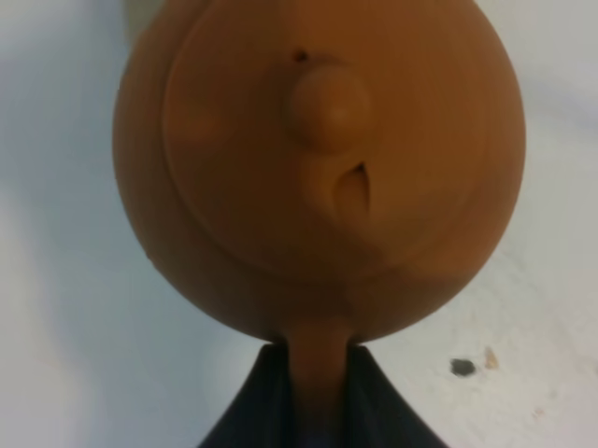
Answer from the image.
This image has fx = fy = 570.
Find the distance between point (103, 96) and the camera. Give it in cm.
22.9
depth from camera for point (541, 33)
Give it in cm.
21.5
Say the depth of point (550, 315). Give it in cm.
21.9
